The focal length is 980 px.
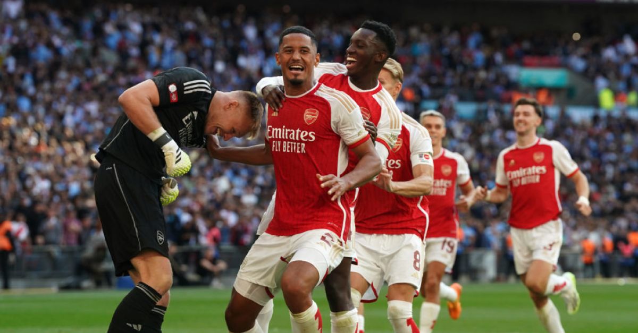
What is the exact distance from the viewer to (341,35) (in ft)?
131

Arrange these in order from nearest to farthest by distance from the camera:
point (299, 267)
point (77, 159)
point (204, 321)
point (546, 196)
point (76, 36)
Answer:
point (299, 267), point (546, 196), point (204, 321), point (77, 159), point (76, 36)

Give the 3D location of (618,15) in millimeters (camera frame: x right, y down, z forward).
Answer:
(14521, -7332, 47344)

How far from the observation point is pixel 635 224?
32.5 meters

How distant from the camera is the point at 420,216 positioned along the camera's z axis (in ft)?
29.6

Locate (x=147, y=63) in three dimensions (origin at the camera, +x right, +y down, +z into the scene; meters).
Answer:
(-5.81, -3.49, 33.03)

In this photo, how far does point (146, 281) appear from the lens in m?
6.93

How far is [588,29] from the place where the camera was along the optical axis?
154 feet

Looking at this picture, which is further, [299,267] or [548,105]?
[548,105]

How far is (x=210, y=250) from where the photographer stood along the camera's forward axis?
77.6ft

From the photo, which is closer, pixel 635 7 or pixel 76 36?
pixel 76 36

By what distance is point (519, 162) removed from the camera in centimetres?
1235

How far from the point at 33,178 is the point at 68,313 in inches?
345

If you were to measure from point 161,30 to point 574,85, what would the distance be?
63.2 ft

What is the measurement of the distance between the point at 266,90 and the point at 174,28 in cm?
2945

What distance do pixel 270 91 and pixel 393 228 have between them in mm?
2241

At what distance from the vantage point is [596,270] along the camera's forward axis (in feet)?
102

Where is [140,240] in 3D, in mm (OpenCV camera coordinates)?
(-1271, 525, 6926)

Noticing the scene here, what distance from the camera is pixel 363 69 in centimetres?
791

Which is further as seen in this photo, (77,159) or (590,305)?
(77,159)

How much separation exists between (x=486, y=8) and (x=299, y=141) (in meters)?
39.9

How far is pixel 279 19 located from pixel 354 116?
33193 mm

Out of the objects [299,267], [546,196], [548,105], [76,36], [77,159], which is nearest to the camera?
[299,267]
